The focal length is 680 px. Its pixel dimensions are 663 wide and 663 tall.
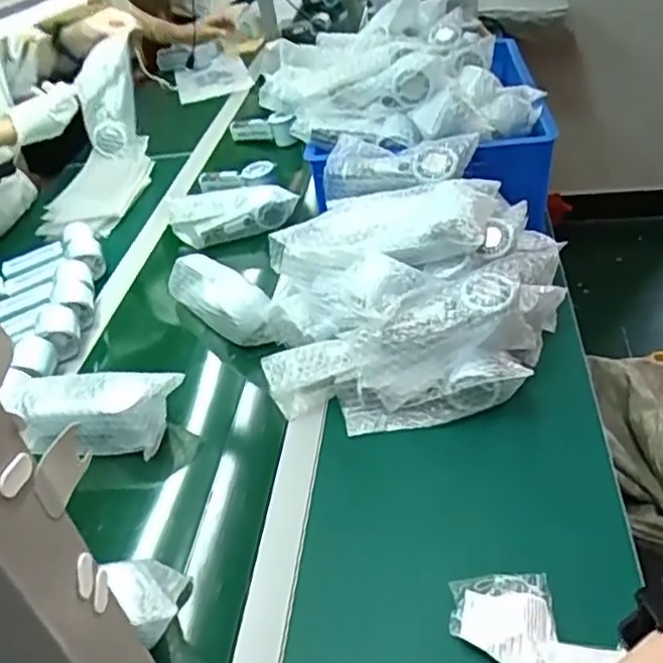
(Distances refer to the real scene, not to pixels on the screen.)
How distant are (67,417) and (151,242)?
1.311ft

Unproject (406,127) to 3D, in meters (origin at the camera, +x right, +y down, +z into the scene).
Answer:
(0.100, -0.270, 0.905)

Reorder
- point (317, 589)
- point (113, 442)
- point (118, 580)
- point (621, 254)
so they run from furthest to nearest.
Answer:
point (621, 254), point (113, 442), point (317, 589), point (118, 580)

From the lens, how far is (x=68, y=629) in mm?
262

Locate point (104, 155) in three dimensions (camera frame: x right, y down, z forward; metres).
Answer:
(-0.384, -0.297, 1.151)

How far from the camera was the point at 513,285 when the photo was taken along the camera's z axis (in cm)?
72.3

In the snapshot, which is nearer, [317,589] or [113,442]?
[317,589]

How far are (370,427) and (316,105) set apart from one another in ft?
1.559

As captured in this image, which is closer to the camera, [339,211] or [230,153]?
[339,211]

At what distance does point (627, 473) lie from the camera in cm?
99.1

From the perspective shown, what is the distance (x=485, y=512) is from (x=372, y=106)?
55.4 centimetres

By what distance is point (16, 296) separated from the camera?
0.995 m

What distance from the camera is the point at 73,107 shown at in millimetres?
1048

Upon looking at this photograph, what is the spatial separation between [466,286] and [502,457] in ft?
0.619

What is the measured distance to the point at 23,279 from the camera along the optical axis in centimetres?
103.1

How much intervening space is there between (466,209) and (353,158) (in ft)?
0.713

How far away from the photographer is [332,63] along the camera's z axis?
101.6cm

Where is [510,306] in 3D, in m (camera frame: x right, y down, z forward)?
(0.184, -0.025, 0.702)

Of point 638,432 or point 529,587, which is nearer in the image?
point 529,587

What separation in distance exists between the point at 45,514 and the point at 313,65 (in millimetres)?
948

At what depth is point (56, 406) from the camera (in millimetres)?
748

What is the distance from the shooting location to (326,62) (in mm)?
1043

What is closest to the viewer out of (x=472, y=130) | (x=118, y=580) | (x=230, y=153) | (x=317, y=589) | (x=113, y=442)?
(x=118, y=580)
